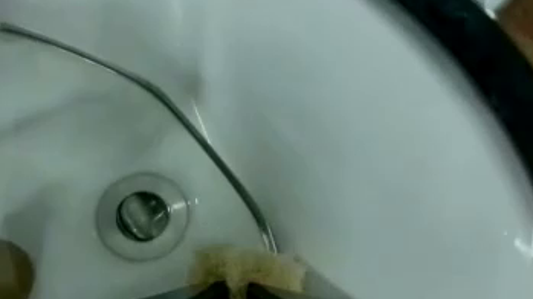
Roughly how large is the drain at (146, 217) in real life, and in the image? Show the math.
Physical span ≈ 6.0 cm
Endpoints: (96, 217), (187, 217)
Span in pixels = 187 − 96 = 91 px
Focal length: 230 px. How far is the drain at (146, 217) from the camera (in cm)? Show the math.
Distance = focal length × physical span ÷ span in pixels = 230 × 6.0 ÷ 91 = 15.2 cm
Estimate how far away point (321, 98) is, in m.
0.096
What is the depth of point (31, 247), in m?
0.108
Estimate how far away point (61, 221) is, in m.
0.125
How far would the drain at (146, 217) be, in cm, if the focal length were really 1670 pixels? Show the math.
Distance = focal length × physical span ÷ span in pixels = 1670 × 6.0 ÷ 91 = 110.1 cm
